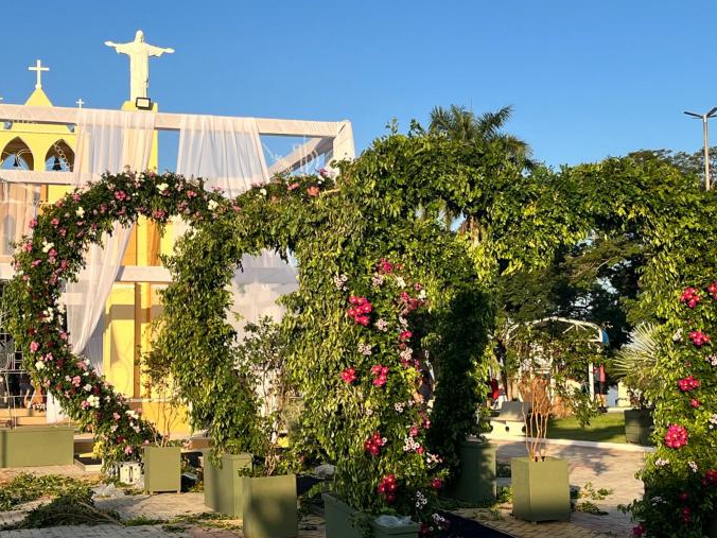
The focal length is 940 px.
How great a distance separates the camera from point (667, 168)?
25.0 ft

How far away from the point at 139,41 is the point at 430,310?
13.4m

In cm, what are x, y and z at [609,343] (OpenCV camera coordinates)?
(932, 276, 3498)

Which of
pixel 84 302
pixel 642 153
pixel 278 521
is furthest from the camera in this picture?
pixel 642 153

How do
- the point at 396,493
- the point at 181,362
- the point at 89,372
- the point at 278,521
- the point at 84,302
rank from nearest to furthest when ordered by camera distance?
the point at 396,493, the point at 278,521, the point at 181,362, the point at 89,372, the point at 84,302

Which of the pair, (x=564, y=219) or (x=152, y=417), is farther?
(x=152, y=417)

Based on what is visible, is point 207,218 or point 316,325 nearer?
point 316,325

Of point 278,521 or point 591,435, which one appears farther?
point 591,435

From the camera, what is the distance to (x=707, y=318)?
7346 mm

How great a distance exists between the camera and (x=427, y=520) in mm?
6831

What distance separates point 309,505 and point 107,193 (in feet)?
20.1

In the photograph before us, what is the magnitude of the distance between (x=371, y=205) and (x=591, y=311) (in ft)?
102

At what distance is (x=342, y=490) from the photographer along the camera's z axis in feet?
23.4

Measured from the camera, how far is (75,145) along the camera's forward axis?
60.6 ft

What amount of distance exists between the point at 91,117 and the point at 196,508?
9.63m

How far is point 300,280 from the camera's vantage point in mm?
7319

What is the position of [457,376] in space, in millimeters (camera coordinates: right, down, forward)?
(1280, 1383, 12100)

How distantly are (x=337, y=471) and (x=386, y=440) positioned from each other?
1.94 feet

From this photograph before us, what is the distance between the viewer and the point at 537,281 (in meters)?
33.9

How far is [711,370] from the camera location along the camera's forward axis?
731 cm

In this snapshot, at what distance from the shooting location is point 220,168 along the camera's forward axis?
18786 mm

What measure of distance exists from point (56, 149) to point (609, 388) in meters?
22.5

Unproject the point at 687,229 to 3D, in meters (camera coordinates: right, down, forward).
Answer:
(2.59, -0.31, 7.43)
